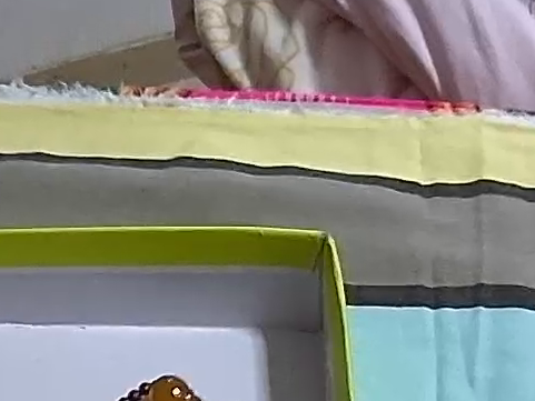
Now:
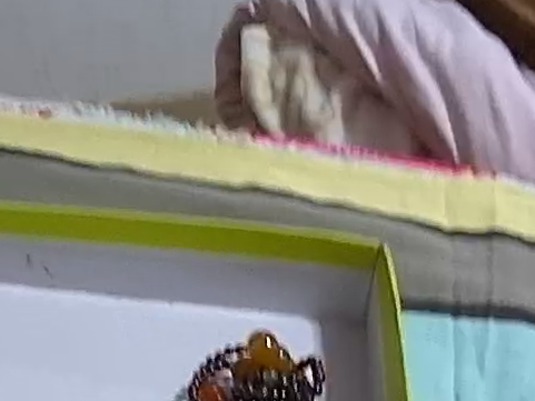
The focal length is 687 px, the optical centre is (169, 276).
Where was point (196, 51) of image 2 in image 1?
out of view
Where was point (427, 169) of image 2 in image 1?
[396, 111]
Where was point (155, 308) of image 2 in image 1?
[63, 335]
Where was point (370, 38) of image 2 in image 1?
out of view
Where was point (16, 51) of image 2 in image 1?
out of view
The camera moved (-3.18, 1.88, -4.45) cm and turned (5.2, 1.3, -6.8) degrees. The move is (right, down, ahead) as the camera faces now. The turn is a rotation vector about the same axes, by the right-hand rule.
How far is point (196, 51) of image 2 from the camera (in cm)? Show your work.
Match in image 1: out of view, so can't triangulate
Depth by eye ~ 127.3 cm
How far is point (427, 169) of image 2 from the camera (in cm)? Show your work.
Match in image 1: (396, 111)
Lens distortion: too large to triangulate
Depth by eye ~ 29.7 cm
